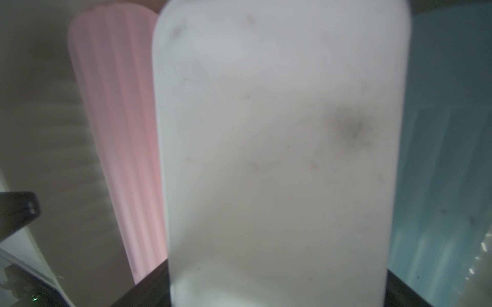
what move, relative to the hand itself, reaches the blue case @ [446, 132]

The blue case @ [446, 132] is 0.087 m to the right, 0.061 m up and 0.018 m forward.

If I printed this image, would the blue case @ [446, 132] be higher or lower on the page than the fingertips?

The blue case @ [446, 132] is higher in the image.

